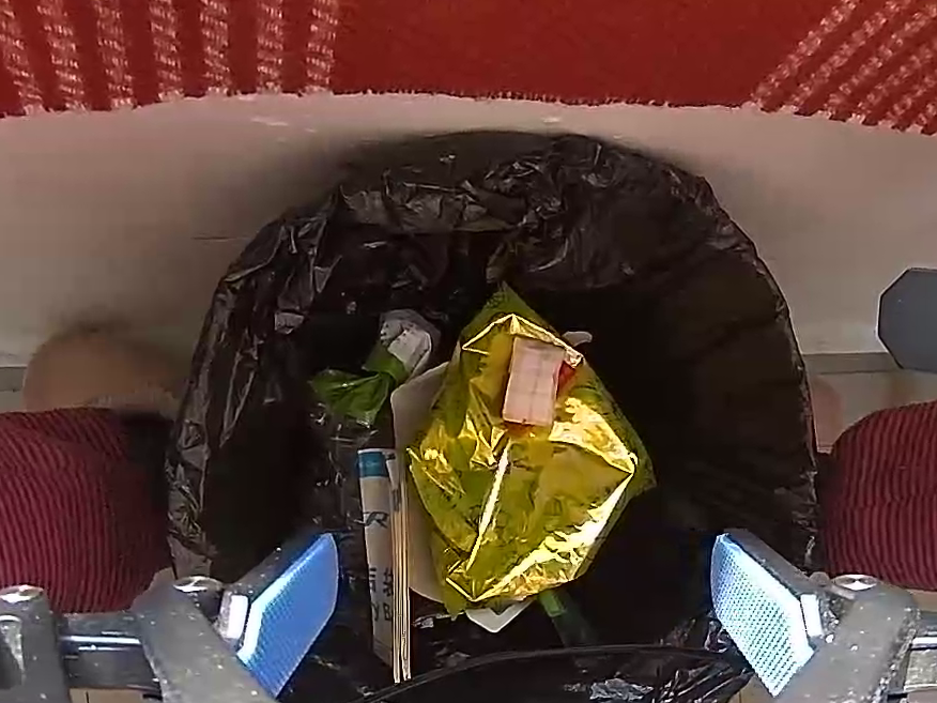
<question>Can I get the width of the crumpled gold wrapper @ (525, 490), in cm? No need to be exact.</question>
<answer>Roughly 11 cm.</answer>
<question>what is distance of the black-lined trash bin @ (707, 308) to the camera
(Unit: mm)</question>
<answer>Roughly 384 mm.</answer>
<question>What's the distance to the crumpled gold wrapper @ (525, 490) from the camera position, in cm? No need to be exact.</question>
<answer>Roughly 39 cm.</answer>
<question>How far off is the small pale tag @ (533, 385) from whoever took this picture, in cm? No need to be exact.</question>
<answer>Roughly 40 cm.</answer>
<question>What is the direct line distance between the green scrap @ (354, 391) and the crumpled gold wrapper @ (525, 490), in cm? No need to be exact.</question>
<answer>Roughly 11 cm.</answer>
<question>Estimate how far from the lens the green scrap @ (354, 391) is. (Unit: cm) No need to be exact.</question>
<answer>Roughly 43 cm.</answer>
